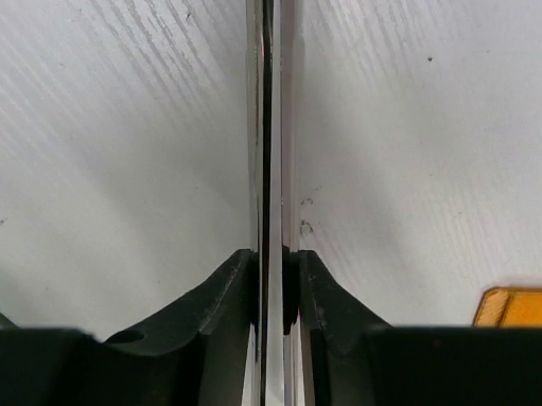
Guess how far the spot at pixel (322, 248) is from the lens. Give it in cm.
16.8cm
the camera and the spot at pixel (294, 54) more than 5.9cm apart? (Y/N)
Y
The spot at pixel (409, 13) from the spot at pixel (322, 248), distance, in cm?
9.0cm
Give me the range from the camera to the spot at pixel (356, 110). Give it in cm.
14.1cm
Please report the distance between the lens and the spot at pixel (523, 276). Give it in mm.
175mm
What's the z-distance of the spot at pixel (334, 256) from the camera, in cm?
17.0cm
